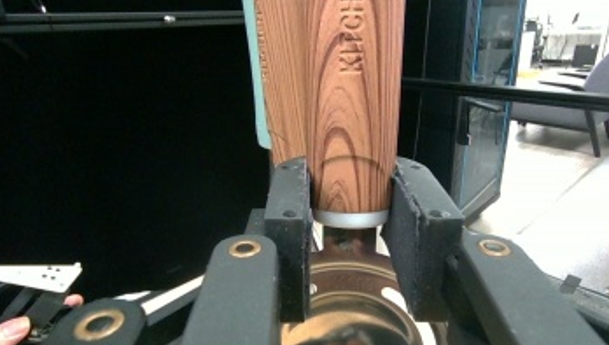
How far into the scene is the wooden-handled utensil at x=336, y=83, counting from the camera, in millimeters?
About 91 mm.
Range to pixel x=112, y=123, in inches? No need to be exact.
Its depth is about 44 in.
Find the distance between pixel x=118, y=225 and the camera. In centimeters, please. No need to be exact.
I'd say 120 cm.
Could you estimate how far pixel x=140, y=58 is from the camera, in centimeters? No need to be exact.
Pixel x=140, y=58 sits about 108 cm away.
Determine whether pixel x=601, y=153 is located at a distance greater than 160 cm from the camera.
Yes
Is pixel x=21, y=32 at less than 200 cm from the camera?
Yes
